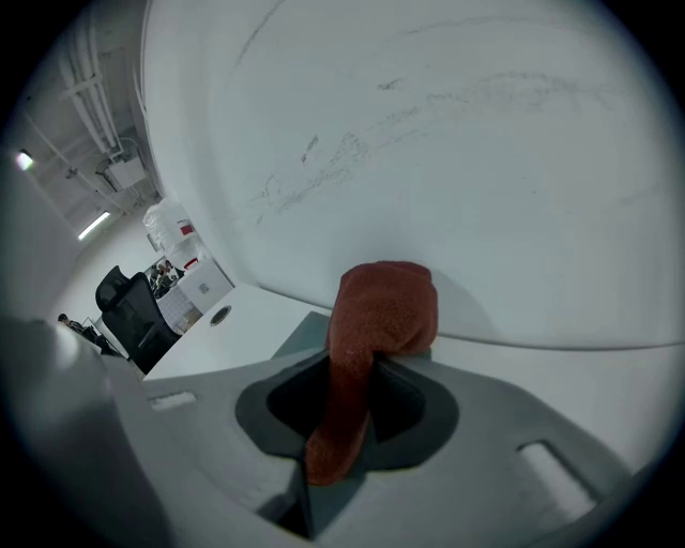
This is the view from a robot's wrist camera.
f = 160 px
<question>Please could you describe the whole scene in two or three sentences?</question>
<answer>A grey gripper is holding a reddish-brown cloth over a white tabletop, in front of a white upright panel with dark scuff marks. To the left, a black office chair and some boxes and bags can be seen in the background. The view is a wide, curved one with dark corners.</answer>
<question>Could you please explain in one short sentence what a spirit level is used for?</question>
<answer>A spirit level is used to check whether a surface is perfectly horizontal or vertical.</answer>
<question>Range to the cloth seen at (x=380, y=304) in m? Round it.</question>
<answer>Roughly 0.10 m</answer>
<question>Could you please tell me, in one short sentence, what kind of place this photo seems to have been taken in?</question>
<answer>It seems to be an office or workshop-like indoor space with exposed pipes on the ceiling.</answer>
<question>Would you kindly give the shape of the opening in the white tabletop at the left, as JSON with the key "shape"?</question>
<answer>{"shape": "round"}</answer>
